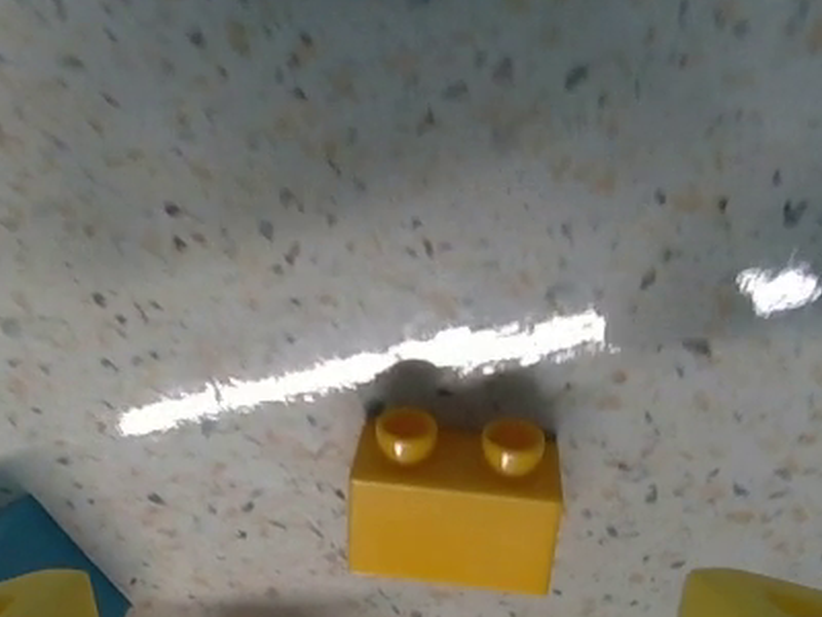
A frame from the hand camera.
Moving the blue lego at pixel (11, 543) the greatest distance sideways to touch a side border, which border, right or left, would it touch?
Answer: Right
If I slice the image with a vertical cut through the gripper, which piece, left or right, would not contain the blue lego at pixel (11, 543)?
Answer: Right
